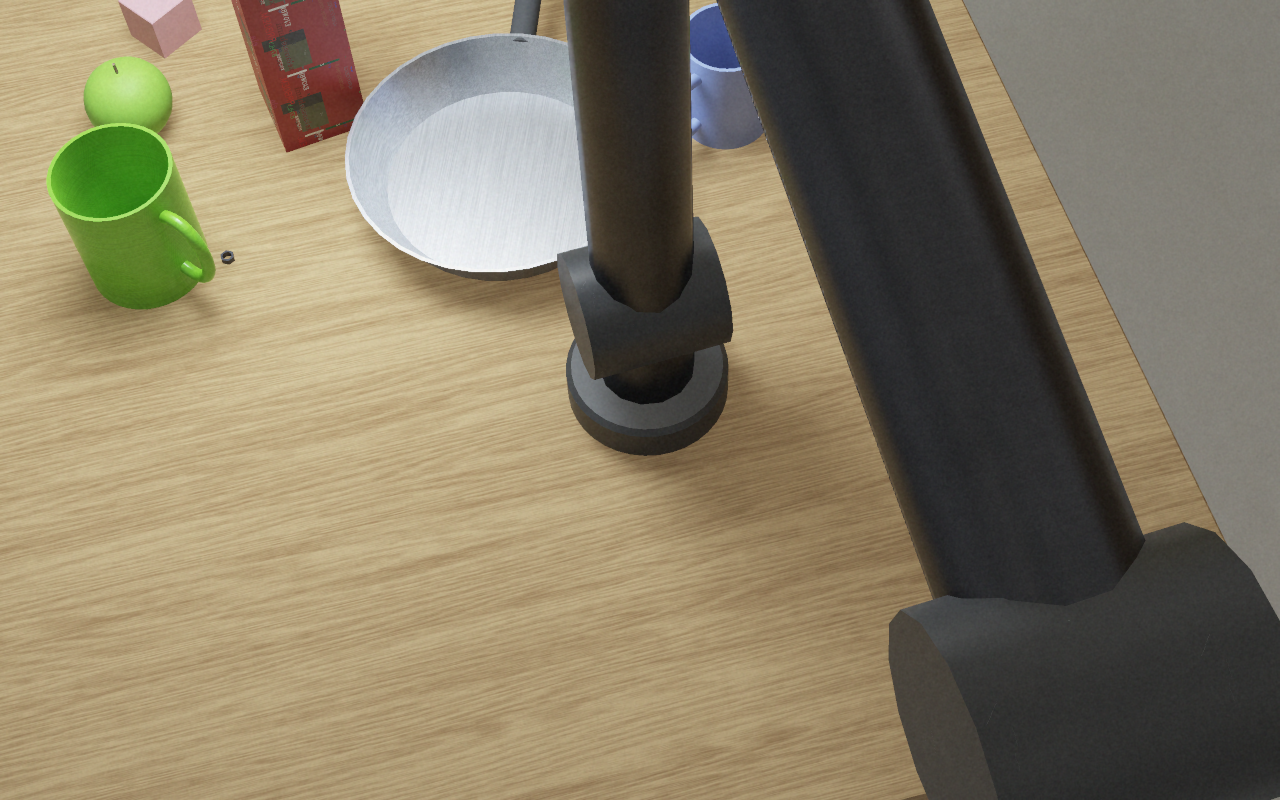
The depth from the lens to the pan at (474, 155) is 4.6 feet.
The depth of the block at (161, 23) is 4.8 feet.
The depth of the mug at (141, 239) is 4.2 feet.
